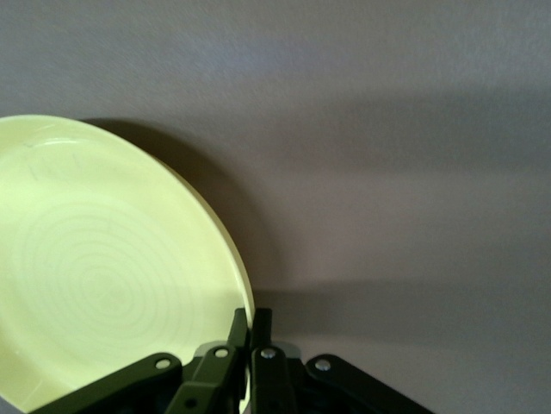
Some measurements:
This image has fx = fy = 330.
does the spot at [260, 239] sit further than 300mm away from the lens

no

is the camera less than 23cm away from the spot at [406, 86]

yes

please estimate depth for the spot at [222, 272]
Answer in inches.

about 6in

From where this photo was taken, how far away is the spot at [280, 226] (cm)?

about 15cm

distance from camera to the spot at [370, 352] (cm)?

about 17cm

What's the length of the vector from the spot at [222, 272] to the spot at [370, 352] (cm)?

about 9cm

